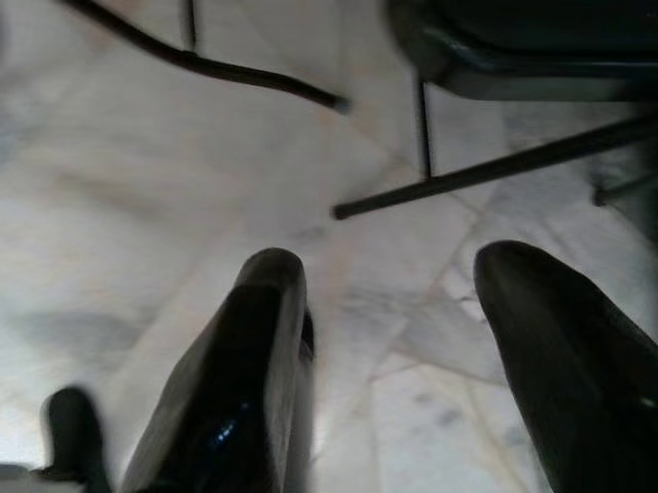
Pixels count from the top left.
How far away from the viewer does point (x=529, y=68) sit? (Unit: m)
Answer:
0.259
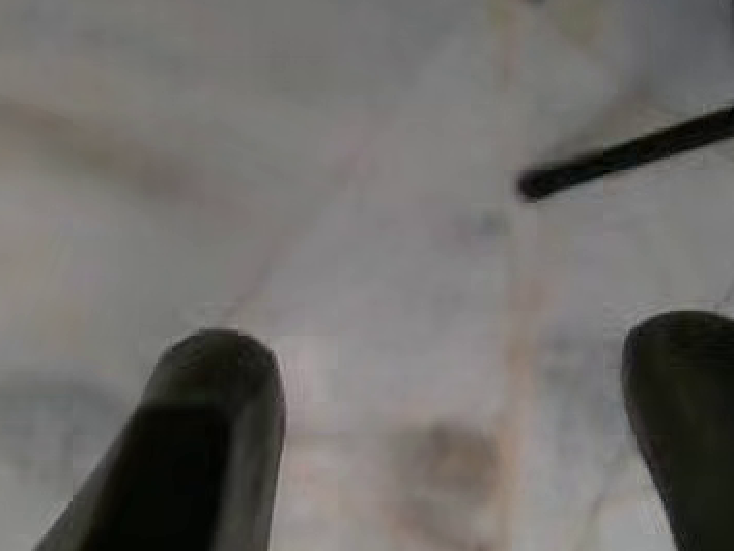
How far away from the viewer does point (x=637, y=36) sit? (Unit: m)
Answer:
0.731
